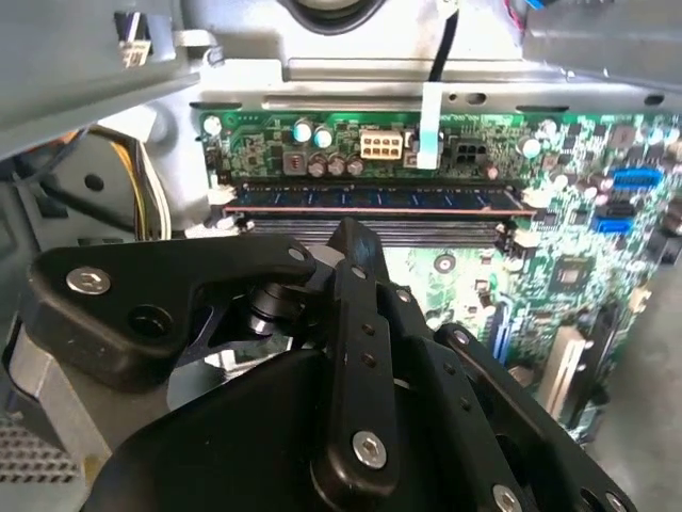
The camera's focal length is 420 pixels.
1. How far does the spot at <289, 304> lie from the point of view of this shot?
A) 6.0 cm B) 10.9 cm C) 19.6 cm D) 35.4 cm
B) 10.9 cm
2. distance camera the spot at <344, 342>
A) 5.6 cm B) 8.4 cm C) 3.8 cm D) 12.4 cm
B) 8.4 cm
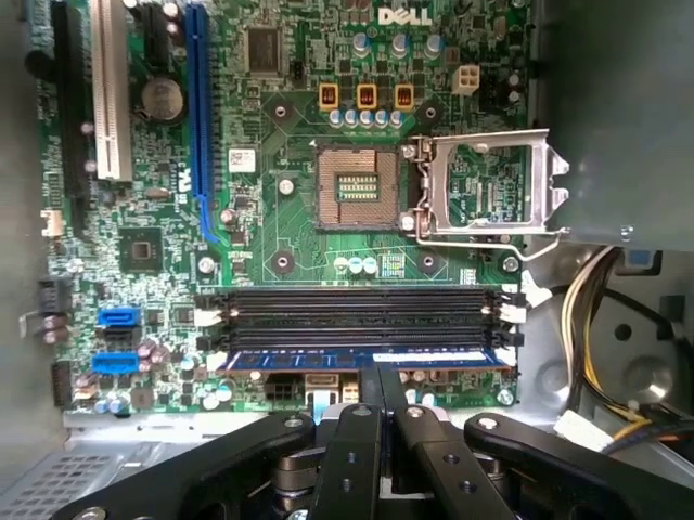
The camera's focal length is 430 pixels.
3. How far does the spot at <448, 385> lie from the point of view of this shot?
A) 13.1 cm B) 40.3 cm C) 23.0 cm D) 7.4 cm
C) 23.0 cm
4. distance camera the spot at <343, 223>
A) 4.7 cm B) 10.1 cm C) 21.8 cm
C) 21.8 cm
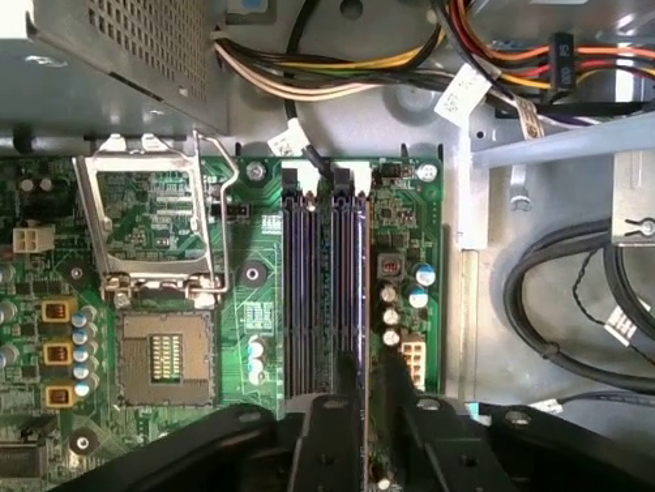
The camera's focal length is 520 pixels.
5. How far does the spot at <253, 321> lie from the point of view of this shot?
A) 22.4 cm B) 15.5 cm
A) 22.4 cm
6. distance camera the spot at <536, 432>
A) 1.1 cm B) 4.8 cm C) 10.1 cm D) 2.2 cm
C) 10.1 cm
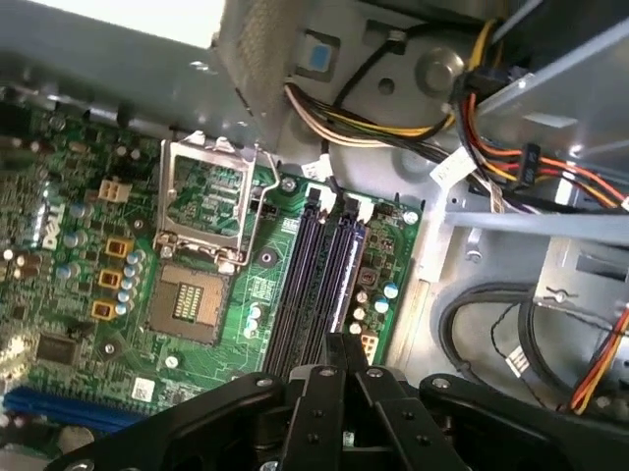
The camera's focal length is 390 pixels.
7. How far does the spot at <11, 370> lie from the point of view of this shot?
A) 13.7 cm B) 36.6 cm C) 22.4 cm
C) 22.4 cm
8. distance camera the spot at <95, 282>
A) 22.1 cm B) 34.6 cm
A) 22.1 cm
